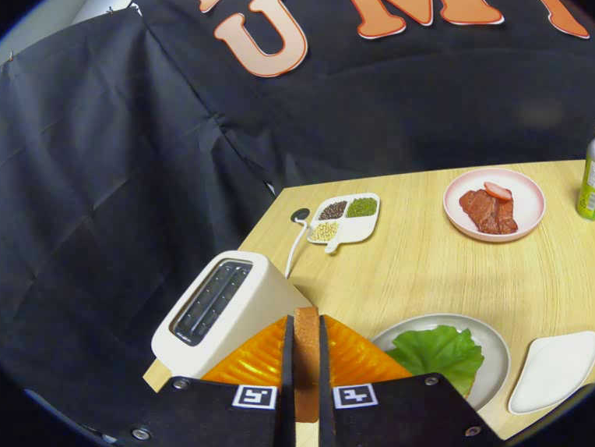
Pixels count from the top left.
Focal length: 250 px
The estimated distance from the surface at [343, 101] to the surface at [392, 150] is 21.7 centimetres.
Measured in 3D, the distance from the surface at [350, 28] to the surface at [136, 82] is 86.3 centimetres.
The surface at [392, 150] sits 67.5 centimetres from the camera.
The straight-line distance between the surface at [127, 210] and the surface at [522, 155] is 126.4 centimetres.
From where the picture was taken, the surface at [136, 82] is about 73.7 centimetres away.
Between the surface at [127, 210] and the surface at [343, 101], the greater distance from the camera belongs to the surface at [127, 210].
The z-distance from the camera to the surface at [522, 155] is 43.3 centimetres.
